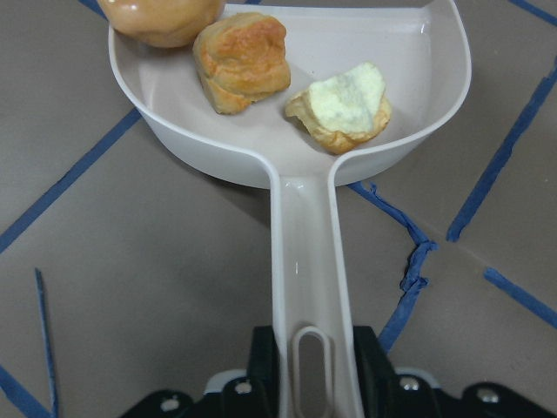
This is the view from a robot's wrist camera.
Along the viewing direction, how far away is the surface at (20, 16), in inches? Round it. 13 inches.
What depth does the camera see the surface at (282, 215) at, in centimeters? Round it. 18 centimeters.
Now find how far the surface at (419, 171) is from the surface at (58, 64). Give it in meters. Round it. 0.29 meters.
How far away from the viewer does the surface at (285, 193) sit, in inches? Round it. 7 inches.
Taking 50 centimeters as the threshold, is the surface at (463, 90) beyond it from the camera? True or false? False.
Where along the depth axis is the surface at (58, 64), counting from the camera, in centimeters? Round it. 32 centimeters.
